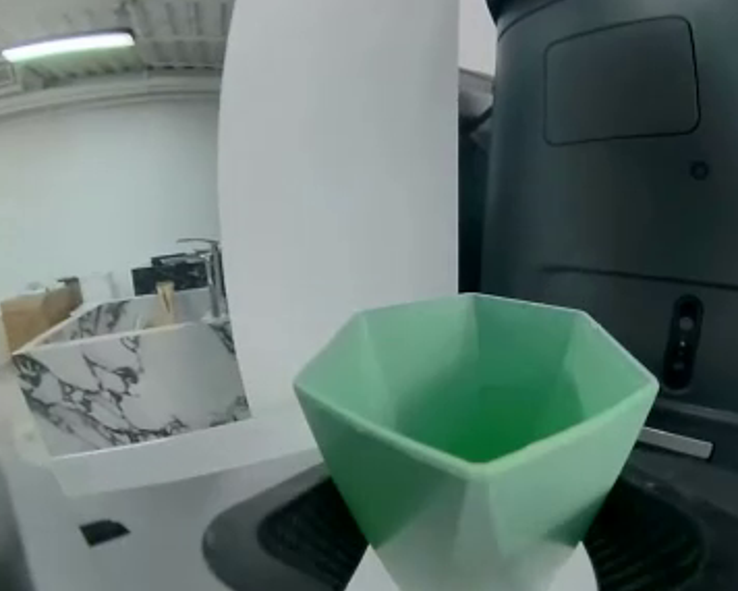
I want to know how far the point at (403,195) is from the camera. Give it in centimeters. 31.3 centimeters.
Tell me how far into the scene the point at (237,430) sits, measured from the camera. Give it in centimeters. 26.0 centimeters.
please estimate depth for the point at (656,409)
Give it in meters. 0.198 meters.
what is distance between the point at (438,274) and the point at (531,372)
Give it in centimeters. 27.2 centimeters.
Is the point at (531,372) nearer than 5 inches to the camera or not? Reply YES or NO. YES.
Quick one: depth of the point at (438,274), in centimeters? 34.5 centimeters.
